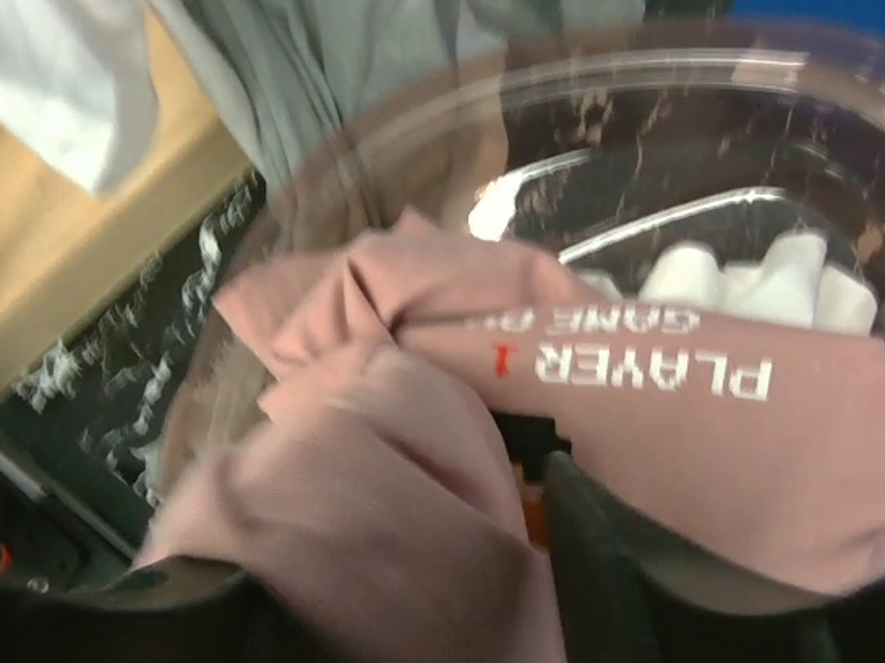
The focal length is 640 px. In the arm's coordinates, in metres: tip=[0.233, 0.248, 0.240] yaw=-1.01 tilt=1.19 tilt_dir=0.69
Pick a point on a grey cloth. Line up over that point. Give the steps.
Grey cloth: at (315, 52)
Where the gripper would land: (449, 465)
Error right in the image ≈ -0.117 m
Error up in the image ≈ 0.263 m
Image right, in the arm's axes = (cos(yaw), sin(yaw)) = (cos(-1.01), sin(-1.01)) = (0.532, -0.847)
Image up, in the arm's axes = (-sin(yaw), cos(yaw)) = (0.847, 0.532)
Move = error right * image right + error up * image up = -0.117 * (0.532, -0.847) + 0.263 * (0.847, 0.532) = (0.161, 0.239) m
Goal = tip + move = (0.233, 0.248) + (0.161, 0.239) = (0.394, 0.487) m
Length of the move = sqrt(0.161^2 + 0.239^2) = 0.288 m
Lined up already (within 0.02 m)? 0.288 >= 0.02, so no
